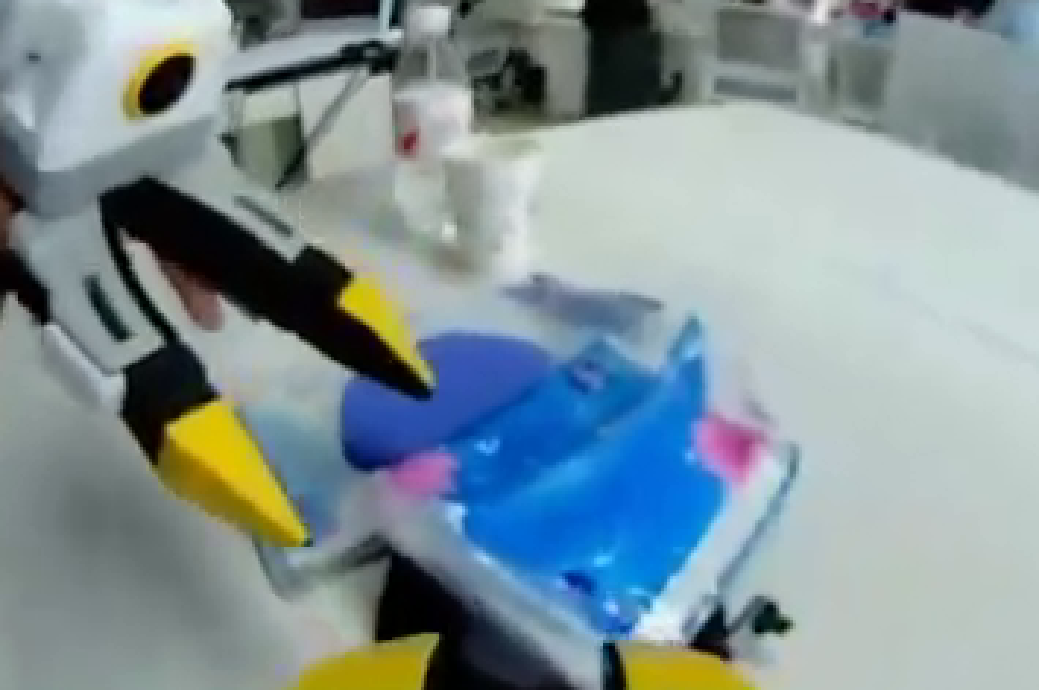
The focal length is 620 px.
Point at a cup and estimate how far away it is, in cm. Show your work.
Pixel: (496, 171)
Endpoints: (449, 209), (531, 209)
Apparent size = 531 − 449 = 82 px
Real size ≈ 5.2 cm
Depth = focal length × real size ÷ apparent size = 620 × 5.2 ÷ 82 = 39.3 cm
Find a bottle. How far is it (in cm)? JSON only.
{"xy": [431, 74], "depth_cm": 41.0}
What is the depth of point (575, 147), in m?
0.69
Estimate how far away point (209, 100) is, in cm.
17.2
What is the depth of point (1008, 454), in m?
0.24
